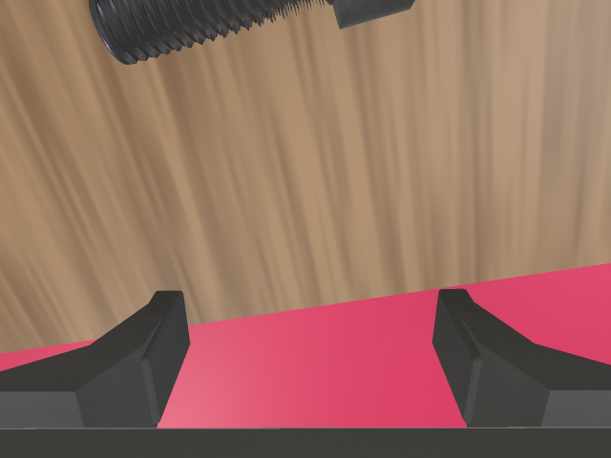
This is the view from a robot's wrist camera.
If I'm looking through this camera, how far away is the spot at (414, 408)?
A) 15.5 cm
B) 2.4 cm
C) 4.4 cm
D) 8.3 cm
A) 15.5 cm
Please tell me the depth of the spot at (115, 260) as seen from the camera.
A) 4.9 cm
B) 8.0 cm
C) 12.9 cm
C) 12.9 cm
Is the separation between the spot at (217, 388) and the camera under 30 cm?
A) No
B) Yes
B) Yes
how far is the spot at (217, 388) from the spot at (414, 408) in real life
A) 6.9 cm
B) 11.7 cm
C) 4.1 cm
A) 6.9 cm
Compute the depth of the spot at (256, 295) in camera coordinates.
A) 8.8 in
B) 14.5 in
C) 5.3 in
C) 5.3 in
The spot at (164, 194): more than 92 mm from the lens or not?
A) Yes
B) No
A) Yes
